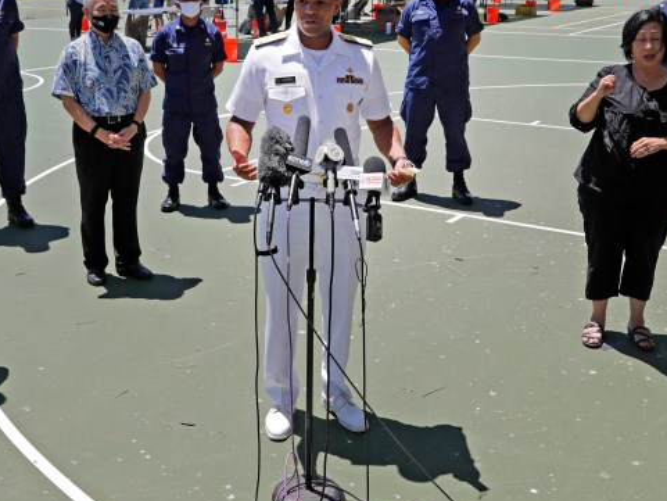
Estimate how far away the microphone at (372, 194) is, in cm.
332.4
